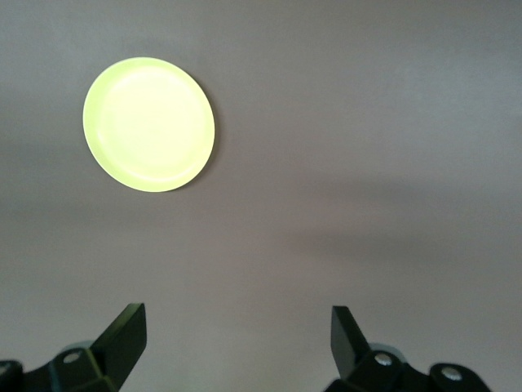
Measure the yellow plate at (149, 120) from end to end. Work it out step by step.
Real span: about 18.5 cm
Edge pixels: (148, 58), (148, 191)
Apparent span = 191 - 58 = 133 px
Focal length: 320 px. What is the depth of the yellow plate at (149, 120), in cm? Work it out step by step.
Depth = focal length * real span / apparent span = 320 * 18.5 / 133 = 44.5 cm
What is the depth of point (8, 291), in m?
0.525
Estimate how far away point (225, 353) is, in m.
0.557
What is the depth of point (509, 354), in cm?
55.4
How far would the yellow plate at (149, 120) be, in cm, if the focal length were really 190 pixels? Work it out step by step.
Depth = focal length * real span / apparent span = 190 * 18.5 / 133 = 26.4 cm
